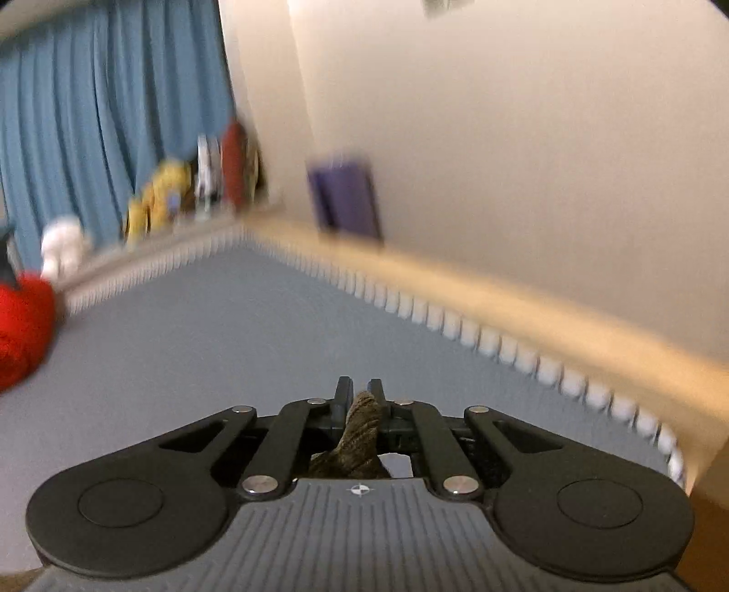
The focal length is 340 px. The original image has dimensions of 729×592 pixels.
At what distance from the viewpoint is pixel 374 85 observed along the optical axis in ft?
2.931

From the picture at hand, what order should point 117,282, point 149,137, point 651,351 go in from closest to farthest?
point 651,351 → point 117,282 → point 149,137

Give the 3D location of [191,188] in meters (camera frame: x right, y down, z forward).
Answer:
(-0.772, -0.553, 1.304)

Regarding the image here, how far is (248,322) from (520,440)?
0.651 m

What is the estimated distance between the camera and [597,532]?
39 mm

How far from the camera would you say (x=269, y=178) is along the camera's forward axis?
1.290 metres

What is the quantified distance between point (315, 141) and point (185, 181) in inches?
23.83

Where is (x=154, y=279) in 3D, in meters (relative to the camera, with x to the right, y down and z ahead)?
(-0.791, -0.124, 1.104)

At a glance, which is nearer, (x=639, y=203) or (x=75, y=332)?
(x=639, y=203)

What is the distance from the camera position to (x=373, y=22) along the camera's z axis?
29.57 inches

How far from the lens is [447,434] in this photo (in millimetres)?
78

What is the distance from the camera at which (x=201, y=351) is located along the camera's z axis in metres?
0.599

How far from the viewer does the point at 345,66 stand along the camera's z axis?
3.100 ft

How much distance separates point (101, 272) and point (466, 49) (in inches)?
56.99

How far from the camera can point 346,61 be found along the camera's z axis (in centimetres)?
92.6

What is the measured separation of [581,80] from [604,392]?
0.581m

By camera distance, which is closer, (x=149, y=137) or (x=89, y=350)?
(x=89, y=350)

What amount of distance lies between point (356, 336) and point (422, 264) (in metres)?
0.196

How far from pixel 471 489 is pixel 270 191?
142.4 cm

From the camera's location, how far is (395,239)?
113.7cm

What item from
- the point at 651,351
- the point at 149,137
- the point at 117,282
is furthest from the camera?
the point at 149,137

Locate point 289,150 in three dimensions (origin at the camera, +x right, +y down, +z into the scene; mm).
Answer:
(-315, -675, 1285)

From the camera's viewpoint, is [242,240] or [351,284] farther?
[242,240]
